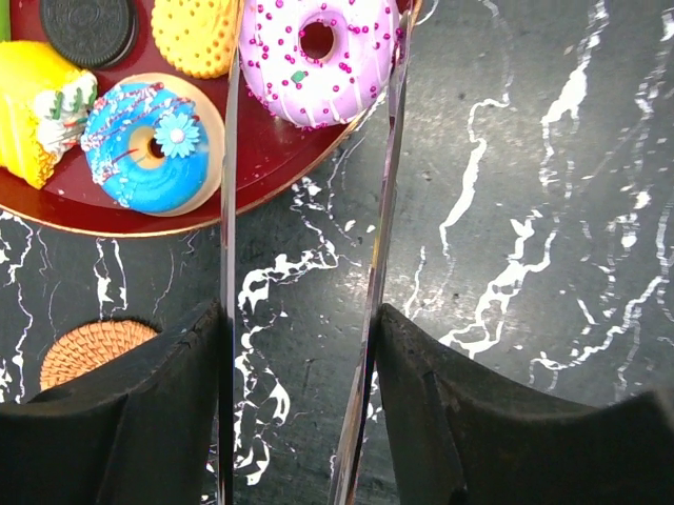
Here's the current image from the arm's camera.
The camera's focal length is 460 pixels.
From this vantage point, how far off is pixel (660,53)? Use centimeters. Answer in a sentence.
Measured from the camera, pixel (660,53) is 23.2 cm away.
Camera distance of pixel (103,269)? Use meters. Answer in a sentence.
Along the camera's viewing axis, pixel (103,269) is 0.258 m out.
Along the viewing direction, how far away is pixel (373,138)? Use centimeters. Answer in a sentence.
Pixel (373,138) sits 24.1 cm from the camera.
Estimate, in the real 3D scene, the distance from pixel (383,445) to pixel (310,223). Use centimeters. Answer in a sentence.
Between pixel (383,445) and pixel (310,223), the distance is 14.9 cm.
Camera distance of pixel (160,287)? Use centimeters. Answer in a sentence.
The estimated depth of pixel (160,287) from the camera is 26.1 cm.
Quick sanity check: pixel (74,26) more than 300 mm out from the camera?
No
